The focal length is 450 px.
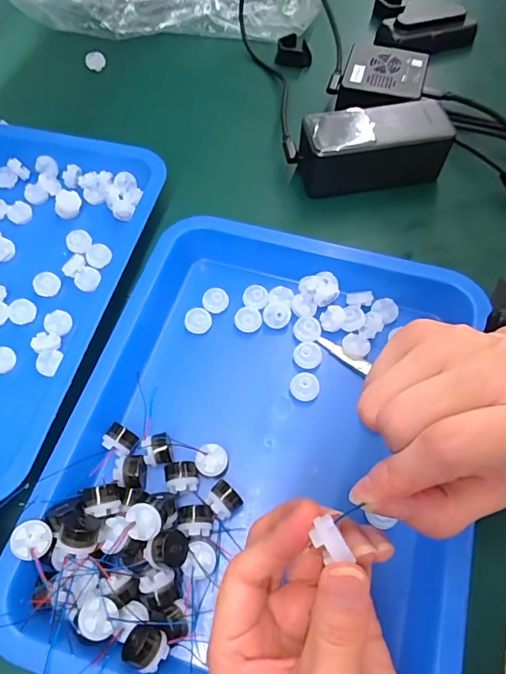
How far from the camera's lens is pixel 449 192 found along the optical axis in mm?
446

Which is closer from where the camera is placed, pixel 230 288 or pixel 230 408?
pixel 230 408

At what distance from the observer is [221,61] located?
21.92 inches

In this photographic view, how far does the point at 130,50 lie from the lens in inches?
21.52

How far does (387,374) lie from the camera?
17.9cm

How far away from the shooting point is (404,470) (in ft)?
0.500

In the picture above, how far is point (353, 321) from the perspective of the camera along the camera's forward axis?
356 mm

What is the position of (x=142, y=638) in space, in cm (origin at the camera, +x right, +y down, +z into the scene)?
(-6.1, 16.5, 23.5)

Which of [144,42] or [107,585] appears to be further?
[144,42]

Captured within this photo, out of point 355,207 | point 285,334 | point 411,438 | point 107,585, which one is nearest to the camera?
point 411,438

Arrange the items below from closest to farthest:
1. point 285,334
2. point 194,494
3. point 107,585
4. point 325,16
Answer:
point 107,585, point 194,494, point 285,334, point 325,16

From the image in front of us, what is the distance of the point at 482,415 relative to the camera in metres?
0.150

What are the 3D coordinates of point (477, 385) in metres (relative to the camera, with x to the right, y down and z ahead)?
(0.077, 0.017, 0.155)

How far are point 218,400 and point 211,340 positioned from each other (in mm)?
51

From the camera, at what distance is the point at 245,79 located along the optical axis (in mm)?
529

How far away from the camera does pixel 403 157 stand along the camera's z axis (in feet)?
1.373

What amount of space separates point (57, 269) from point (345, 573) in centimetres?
33.9

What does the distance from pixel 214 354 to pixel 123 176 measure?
0.626 ft

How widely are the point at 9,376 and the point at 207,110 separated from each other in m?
0.356

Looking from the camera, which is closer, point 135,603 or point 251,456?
point 135,603

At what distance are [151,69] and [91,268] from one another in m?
0.293

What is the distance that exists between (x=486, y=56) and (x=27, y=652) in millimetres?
735

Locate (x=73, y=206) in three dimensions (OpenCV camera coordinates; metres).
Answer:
(-0.161, -0.116, 0.415)
